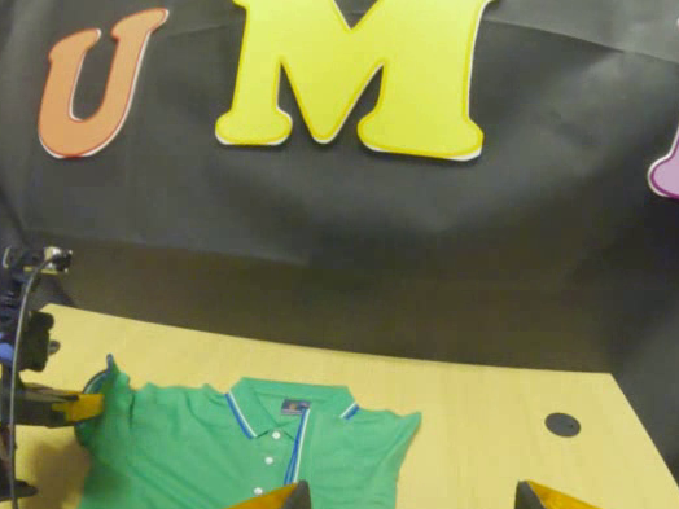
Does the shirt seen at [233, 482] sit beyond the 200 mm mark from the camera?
yes
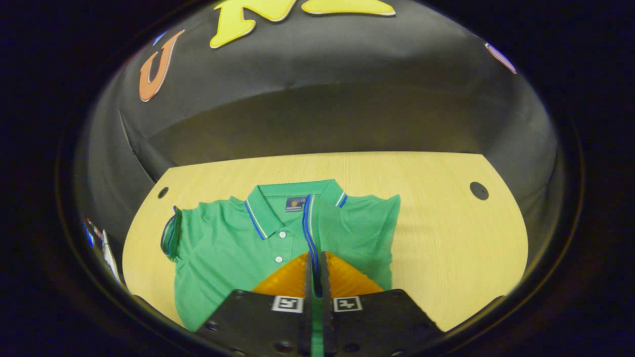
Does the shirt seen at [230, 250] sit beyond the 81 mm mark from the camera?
yes
